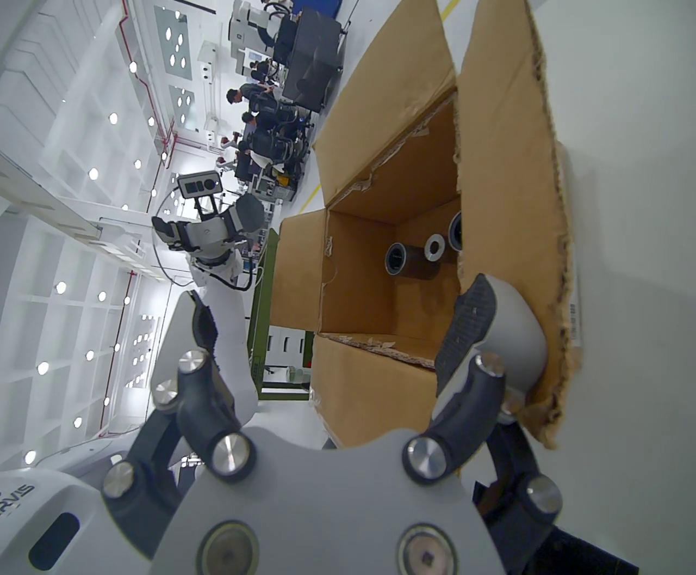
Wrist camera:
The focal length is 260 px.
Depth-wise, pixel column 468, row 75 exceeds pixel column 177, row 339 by 0.09 meters.
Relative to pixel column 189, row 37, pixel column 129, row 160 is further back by 0.86 meters.
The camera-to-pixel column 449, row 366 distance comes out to 0.09 meters.
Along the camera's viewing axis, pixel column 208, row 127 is 6.07 meters out.
